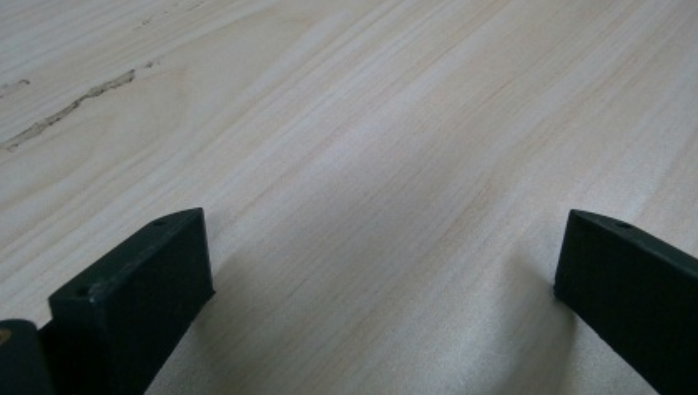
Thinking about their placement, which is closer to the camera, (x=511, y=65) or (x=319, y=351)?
(x=319, y=351)

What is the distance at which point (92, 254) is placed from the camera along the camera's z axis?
103 millimetres

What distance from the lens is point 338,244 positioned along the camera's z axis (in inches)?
4.10

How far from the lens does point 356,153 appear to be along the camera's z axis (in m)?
0.12

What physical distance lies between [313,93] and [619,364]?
0.12 m

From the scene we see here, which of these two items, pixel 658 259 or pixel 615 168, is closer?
pixel 658 259

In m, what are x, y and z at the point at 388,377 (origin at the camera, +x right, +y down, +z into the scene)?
(0.010, 0.045, 0.089)

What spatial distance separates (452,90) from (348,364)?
9.8 centimetres

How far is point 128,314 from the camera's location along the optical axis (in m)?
0.06

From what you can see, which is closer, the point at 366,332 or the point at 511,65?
the point at 366,332

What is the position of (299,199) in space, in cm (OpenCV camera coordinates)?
(-1.5, 0.1, 11.1)

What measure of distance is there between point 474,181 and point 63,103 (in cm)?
14.5

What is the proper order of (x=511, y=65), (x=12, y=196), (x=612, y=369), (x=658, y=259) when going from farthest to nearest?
(x=511, y=65) → (x=12, y=196) → (x=612, y=369) → (x=658, y=259)

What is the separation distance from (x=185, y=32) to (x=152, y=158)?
0.198 ft

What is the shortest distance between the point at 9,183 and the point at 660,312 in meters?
0.17

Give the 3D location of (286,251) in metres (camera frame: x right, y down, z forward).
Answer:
(-0.018, 0.015, 0.103)

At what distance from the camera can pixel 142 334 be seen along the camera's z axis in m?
0.06

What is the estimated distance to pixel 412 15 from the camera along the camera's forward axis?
0.15m

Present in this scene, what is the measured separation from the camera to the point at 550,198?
0.11 metres

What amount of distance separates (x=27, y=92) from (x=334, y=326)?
5.45 inches

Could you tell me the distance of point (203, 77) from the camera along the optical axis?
13.4 centimetres

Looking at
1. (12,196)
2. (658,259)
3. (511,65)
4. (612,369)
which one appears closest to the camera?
(658,259)

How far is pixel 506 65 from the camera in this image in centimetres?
13.6
